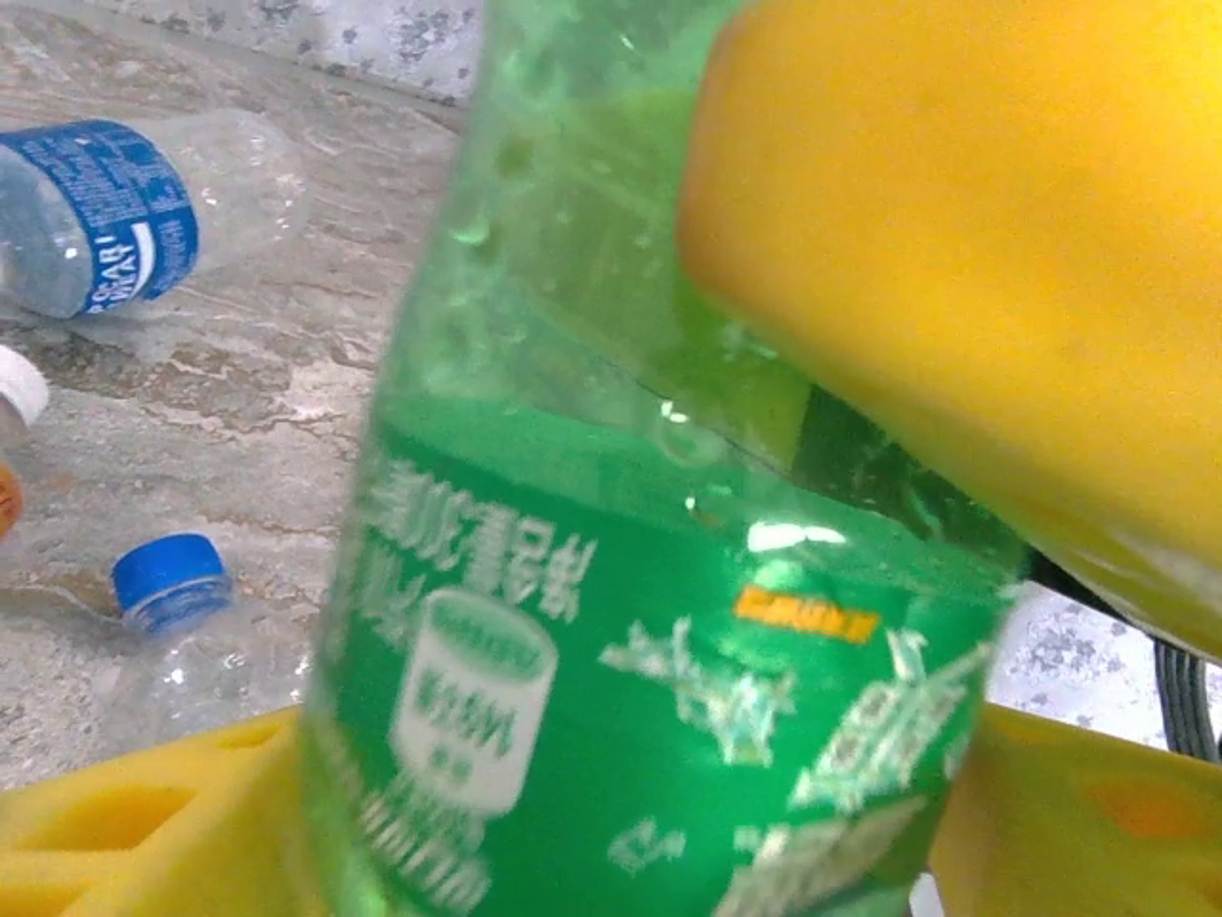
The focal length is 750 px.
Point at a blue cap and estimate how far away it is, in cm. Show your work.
Position in the image: (168, 579)
Endpoints: (155, 541), (172, 588)
Size in pixels = sqrt((172 - 155)**2 + (588 - 541)**2) = 50 px
Real size ~ 1.6 cm
Distance = focal length * real size / size in pixels = 750 * 1.6 / 50 = 24.0 cm
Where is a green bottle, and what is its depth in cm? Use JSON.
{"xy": [575, 767], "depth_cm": 5.3}
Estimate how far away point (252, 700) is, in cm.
26.1
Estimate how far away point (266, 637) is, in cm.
27.4
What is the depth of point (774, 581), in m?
0.05
